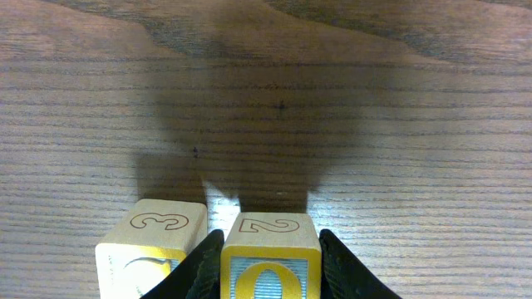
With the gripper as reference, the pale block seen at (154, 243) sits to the left.
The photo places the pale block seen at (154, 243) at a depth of 3 inches.
